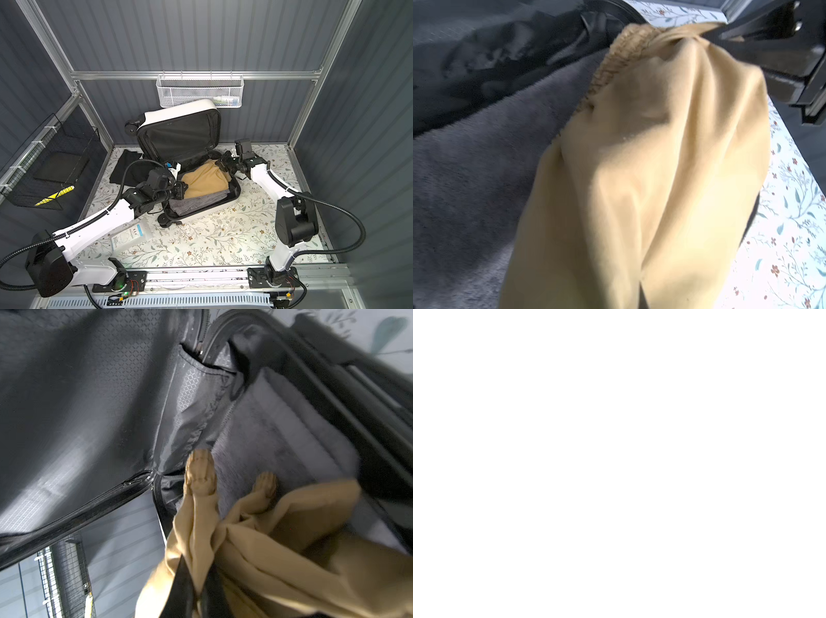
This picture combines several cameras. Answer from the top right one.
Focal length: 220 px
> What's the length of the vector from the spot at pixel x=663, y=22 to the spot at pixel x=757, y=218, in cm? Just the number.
43.4
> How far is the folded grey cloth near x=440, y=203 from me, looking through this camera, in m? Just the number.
0.183
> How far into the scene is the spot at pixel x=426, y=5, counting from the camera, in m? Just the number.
0.191
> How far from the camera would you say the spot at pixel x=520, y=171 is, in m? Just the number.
0.223
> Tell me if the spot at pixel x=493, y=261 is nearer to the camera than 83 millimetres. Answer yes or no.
No
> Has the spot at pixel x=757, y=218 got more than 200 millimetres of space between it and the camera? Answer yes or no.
Yes
